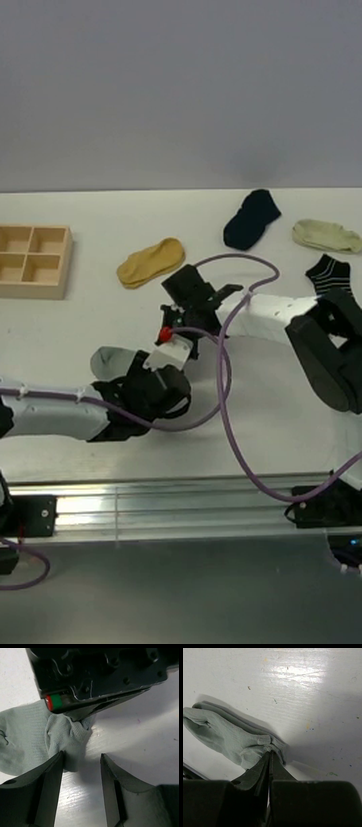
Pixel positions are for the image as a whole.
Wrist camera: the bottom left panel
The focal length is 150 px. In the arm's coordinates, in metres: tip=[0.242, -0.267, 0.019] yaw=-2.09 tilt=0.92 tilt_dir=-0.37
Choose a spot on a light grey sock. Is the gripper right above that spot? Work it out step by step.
Light grey sock: at (14, 741)
Going straight down, the gripper lands at: (82, 755)
Offset right in the image ≈ -0.082 m
Offset up in the image ≈ 0.014 m
Image right, in the arm's axes = (cos(yaw), sin(yaw)) = (cos(-2.09), sin(-2.09)) = (-0.496, -0.868)
Image up, in the arm's axes = (-sin(yaw), cos(yaw)) = (0.868, -0.496)
Move = offset right × image right + offset up × image up = -0.082 × (-0.496, -0.868) + 0.014 × (0.868, -0.496) = (0.053, 0.064) m
Target = tip + move = (0.242, -0.267) + (0.053, 0.064) = (0.295, -0.203) m
Length of the move = √(0.053² + 0.064²) = 0.083 m
Lined up (within 0.02 m)? 0.083 ≥ 0.02, so no
